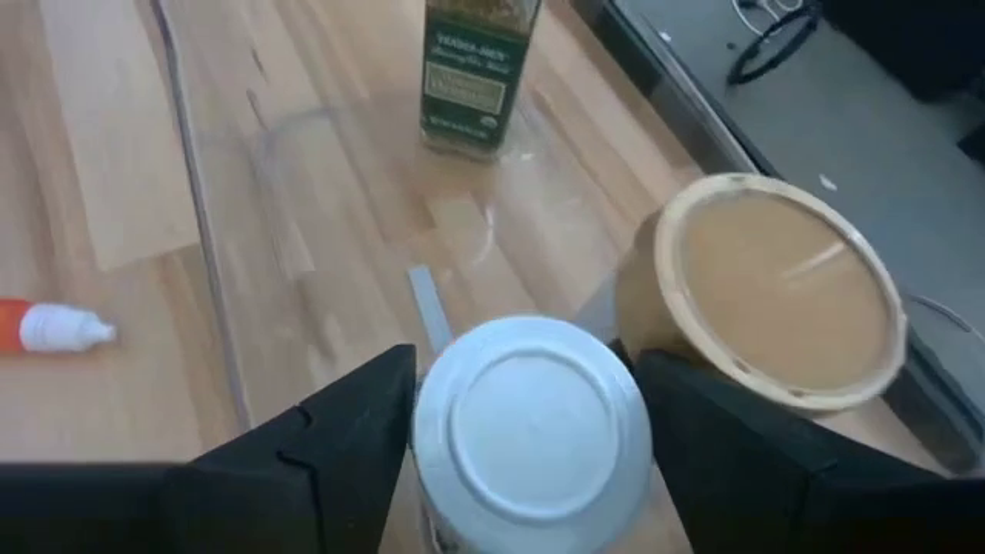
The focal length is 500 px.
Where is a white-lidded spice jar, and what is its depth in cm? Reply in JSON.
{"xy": [530, 414], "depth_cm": 9.2}
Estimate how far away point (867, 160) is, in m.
1.564
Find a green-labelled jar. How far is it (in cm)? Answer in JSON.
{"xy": [479, 70], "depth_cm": 20.4}
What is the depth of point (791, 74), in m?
1.704
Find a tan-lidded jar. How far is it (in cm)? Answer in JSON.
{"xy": [774, 293], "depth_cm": 11.0}
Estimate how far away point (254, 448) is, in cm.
6.2
